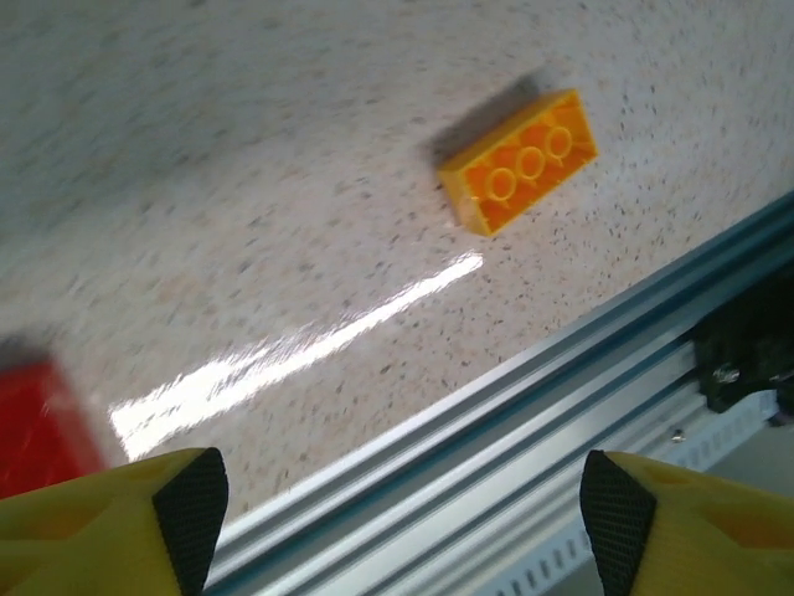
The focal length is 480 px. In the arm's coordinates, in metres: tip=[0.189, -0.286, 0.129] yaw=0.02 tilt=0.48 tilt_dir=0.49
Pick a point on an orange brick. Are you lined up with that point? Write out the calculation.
Orange brick: at (520, 163)
Spot straight below the gripper: (285, 313)
Gap right in the image ≈ 0.094 m
Gap up in the image ≈ 0.059 m
Image right, in the arm's axes = (cos(yaw), sin(yaw)) = (cos(0.02), sin(0.02)) = (1.000, 0.020)
Image up, in the arm's axes = (-sin(yaw), cos(yaw)) = (-0.020, 1.000)
Move = gap right × image right + gap up × image up = 0.094 × (1.000, 0.020) + 0.059 × (-0.020, 1.000) = (0.093, 0.061) m
Target = tip + move = (0.189, -0.286) + (0.093, 0.061) = (0.282, -0.225) m
Length of the move = √(0.093² + 0.061²) = 0.111 m
Lined up (within 0.02 m)? 0.111 ≥ 0.02, so no
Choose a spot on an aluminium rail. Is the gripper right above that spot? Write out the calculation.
Aluminium rail: at (558, 411)
Spot straight below the gripper: (285, 313)
Gap right in the image ≈ 0.149 m
Gap up in the image ≈ -0.077 m
Image right, in the arm's axes = (cos(yaw), sin(yaw)) = (cos(0.02), sin(0.02)) = (1.000, 0.020)
Image up, in the arm's axes = (-sin(yaw), cos(yaw)) = (-0.020, 1.000)
Move = gap right × image right + gap up × image up = 0.149 × (1.000, 0.020) + (-0.077) × (-0.020, 1.000) = (0.151, -0.074) m
Target = tip + move = (0.189, -0.286) + (0.151, -0.074) = (0.340, -0.360) m
Length of the move = √(0.151² + (-0.074)²) = 0.168 m
Lined up (within 0.02 m)? 0.168 ≥ 0.02, so no
